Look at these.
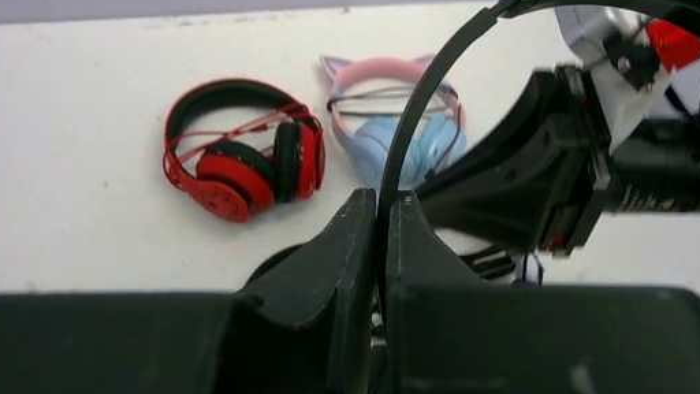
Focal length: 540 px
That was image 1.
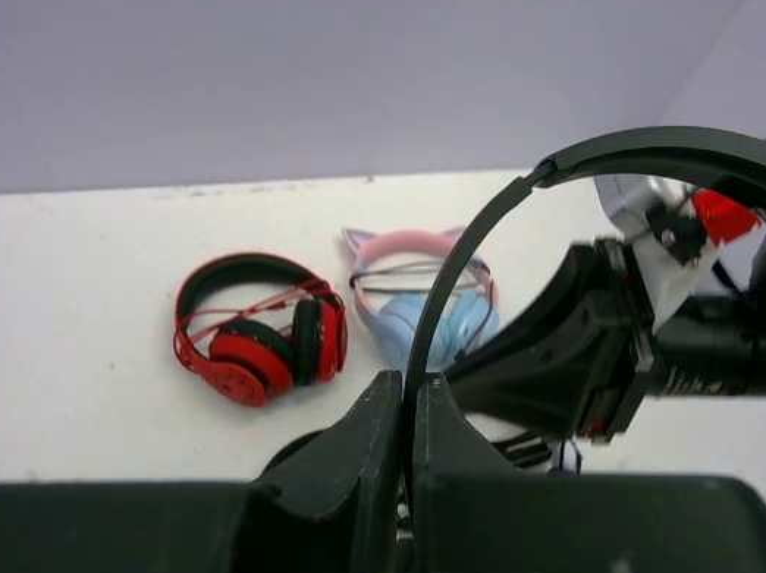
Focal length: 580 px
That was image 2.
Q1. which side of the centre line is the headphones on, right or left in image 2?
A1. left

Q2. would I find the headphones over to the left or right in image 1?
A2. left

